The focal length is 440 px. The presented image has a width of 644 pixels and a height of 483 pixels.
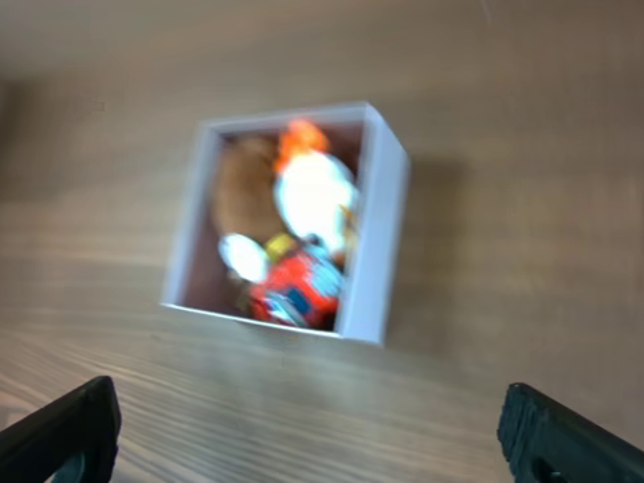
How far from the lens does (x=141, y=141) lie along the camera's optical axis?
2.120 feet

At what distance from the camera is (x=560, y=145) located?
375 mm

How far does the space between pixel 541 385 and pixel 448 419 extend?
77 millimetres

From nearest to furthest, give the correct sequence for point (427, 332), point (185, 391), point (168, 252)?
point (427, 332) < point (185, 391) < point (168, 252)

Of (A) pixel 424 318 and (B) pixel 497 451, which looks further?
(A) pixel 424 318

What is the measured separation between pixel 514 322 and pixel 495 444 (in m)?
0.096

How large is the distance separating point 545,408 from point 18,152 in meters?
0.987

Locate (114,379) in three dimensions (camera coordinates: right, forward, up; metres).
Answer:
(-0.262, 0.545, -0.174)

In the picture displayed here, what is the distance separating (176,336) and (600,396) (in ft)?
1.399

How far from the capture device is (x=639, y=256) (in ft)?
1.079

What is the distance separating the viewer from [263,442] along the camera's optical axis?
43.0 cm

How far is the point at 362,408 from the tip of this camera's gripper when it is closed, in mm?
324

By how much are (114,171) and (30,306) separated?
251mm

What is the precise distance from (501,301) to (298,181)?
204mm

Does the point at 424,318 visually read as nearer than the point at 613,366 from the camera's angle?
No

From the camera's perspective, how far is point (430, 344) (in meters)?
0.382

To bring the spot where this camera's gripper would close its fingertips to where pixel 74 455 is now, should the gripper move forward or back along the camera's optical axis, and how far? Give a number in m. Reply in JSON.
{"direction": "back", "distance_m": 0.019}

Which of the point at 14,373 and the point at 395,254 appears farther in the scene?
the point at 14,373

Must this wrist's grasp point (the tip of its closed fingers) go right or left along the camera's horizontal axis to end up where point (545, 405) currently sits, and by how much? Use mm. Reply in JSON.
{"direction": "right", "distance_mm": 43}

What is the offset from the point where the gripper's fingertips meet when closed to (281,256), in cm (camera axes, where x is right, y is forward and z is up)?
(-3.6, 29.6, 2.1)

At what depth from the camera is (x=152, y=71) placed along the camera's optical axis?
68.0 centimetres

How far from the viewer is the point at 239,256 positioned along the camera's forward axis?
1.393 ft

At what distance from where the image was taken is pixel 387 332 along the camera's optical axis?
0.402 metres

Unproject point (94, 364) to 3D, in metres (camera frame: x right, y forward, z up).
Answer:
(-0.300, 0.569, -0.162)

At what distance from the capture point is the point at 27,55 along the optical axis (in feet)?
2.689

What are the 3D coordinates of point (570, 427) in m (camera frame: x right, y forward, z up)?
(0.042, 0.073, -0.031)

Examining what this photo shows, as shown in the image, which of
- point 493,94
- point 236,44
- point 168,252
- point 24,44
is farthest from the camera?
point 24,44
